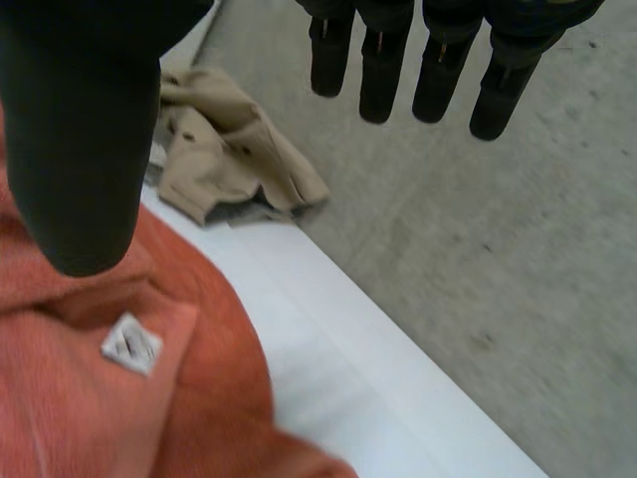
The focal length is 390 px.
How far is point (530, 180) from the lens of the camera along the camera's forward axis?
487 mm

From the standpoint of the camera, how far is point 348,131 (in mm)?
635

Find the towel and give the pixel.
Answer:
[70,419]

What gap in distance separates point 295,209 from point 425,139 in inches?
9.53

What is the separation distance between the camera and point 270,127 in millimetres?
597

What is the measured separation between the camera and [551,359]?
0.47 metres

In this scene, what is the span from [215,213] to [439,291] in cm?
32.6

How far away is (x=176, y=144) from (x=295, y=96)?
0.878 feet

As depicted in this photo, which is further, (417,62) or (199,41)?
(199,41)

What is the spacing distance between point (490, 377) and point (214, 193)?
427mm

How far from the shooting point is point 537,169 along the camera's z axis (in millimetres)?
483

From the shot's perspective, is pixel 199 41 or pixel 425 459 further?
pixel 199 41

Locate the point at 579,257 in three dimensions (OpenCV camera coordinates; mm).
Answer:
(311, 25, 456)

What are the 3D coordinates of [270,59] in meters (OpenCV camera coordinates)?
(-0.084, -0.330, 0.732)

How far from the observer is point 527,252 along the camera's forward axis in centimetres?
48.8

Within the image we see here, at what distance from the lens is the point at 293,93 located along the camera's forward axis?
700 millimetres

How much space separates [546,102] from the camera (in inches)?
18.83

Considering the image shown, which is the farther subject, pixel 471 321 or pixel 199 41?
pixel 199 41
